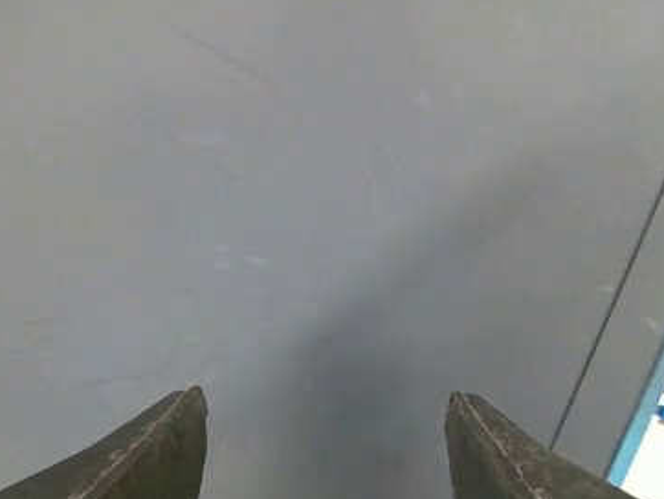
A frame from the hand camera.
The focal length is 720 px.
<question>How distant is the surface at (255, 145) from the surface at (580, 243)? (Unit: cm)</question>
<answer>9.5 centimetres.</answer>
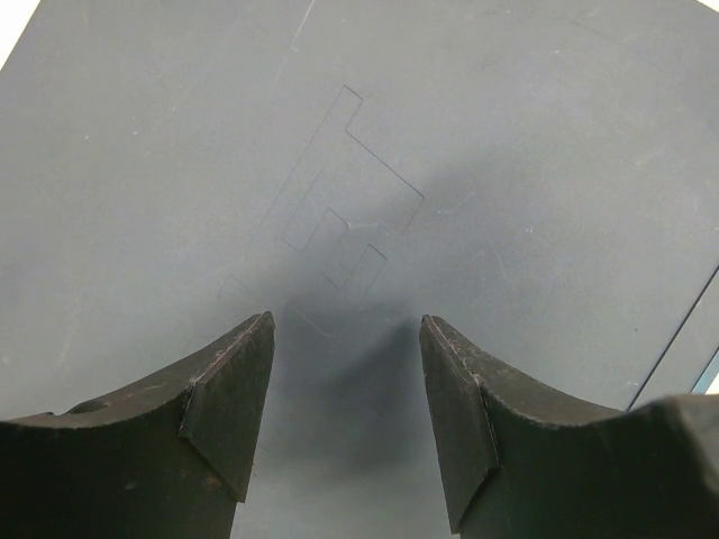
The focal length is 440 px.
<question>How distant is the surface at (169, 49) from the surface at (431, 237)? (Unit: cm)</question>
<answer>12.3 centimetres.</answer>
